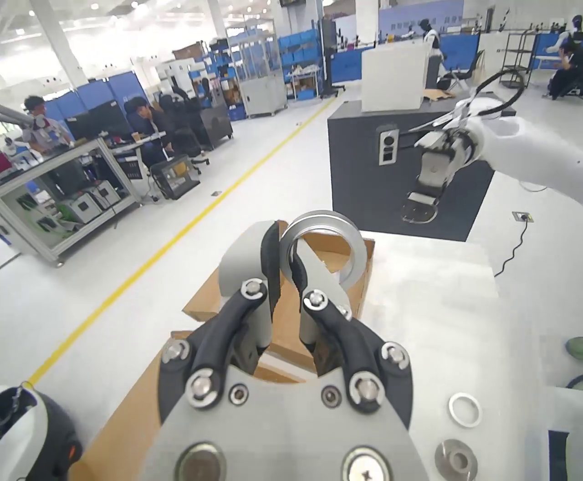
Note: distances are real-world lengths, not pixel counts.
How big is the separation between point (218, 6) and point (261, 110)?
2928 mm

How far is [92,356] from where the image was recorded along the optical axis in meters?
1.31

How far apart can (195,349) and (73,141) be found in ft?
11.82

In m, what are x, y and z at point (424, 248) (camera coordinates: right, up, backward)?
(0.374, -0.014, -0.575)

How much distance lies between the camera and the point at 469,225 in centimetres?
108.4

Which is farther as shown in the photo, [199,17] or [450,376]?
[199,17]

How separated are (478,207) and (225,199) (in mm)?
2276

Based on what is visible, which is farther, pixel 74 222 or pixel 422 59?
pixel 74 222

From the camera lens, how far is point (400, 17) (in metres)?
4.44

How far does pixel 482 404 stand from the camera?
31.5cm

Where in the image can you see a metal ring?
[318,218]

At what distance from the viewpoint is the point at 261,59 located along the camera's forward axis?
15.804ft

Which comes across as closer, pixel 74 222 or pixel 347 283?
pixel 347 283

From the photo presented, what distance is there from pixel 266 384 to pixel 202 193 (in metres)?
3.02

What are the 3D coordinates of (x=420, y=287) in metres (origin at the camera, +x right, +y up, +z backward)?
(0.313, -0.102, -0.494)

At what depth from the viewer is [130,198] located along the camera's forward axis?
2.75 m

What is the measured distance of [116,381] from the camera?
1.17 m

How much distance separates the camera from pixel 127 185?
2.70 m
